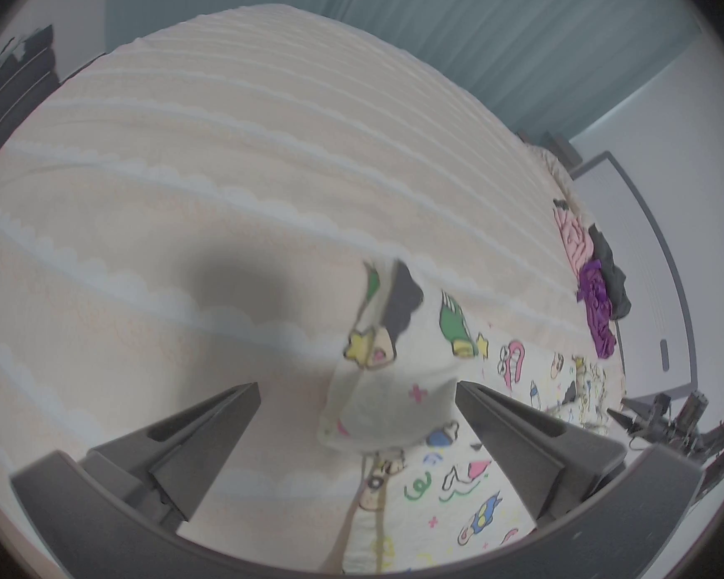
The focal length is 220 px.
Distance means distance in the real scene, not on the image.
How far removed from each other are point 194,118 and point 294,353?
0.674ft

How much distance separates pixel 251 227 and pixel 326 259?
0.162 ft

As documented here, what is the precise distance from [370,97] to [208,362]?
360mm

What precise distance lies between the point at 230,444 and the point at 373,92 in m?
0.419

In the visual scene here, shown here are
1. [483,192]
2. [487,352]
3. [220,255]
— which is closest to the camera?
[220,255]

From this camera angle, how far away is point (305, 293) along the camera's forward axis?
120mm

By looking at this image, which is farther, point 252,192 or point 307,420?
point 252,192

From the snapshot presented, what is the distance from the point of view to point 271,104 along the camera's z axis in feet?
0.521

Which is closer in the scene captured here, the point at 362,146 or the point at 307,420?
the point at 307,420

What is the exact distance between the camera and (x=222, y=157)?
12.1 centimetres

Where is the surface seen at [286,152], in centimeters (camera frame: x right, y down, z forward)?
(-5.9, -10.8, 14.7)

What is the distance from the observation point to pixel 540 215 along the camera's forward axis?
422mm

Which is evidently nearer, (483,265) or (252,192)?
(252,192)

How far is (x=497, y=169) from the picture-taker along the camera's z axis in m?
0.376

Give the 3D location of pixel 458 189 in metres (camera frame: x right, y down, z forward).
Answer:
(0.123, -0.126, 0.245)

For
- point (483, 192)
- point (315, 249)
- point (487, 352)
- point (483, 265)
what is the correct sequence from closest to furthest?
point (315, 249)
point (487, 352)
point (483, 265)
point (483, 192)

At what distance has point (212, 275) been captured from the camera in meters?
0.099

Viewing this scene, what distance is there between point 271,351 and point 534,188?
776 mm

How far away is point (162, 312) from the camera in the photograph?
8.2cm

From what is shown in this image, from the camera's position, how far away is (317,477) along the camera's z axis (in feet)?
0.293

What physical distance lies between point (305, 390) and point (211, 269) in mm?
81

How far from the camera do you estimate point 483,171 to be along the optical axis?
32.4 centimetres

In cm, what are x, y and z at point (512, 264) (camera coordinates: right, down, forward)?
(19.9, -3.2, 24.9)
